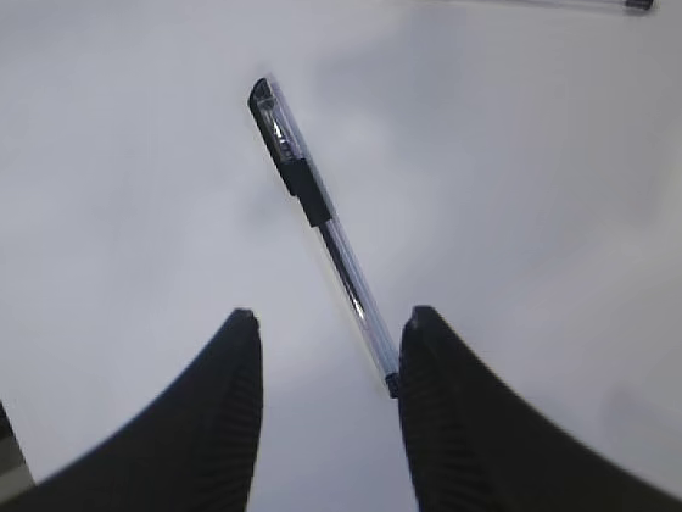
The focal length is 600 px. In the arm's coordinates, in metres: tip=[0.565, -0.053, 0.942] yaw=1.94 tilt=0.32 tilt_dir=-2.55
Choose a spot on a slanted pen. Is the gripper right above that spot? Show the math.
Slanted pen: at (320, 217)
Spot straight below the gripper: (344, 220)
Gap right in the picture: about -0.010 m
Gap up in the picture: about 0.002 m
Picture right, in the arm's axes = (cos(yaw), sin(yaw)) = (cos(1.94), sin(1.94)) = (-0.361, 0.933)
Picture up, in the arm's axes = (-sin(yaw), cos(yaw)) = (-0.933, -0.361)
Move = gap right * picture right + gap up * picture up = -0.010 * (-0.361, 0.933) + 0.002 * (-0.933, -0.361) = (0.002, -0.010) m
Target = tip + move = (0.565, -0.053) + (0.002, -0.010) = (0.567, -0.063) m
Length of the move = sqrt(0.002^2 + (-0.010)^2) = 0.010 m
Lined up (within 0.02 m)? 0.010 < 0.02, so yes
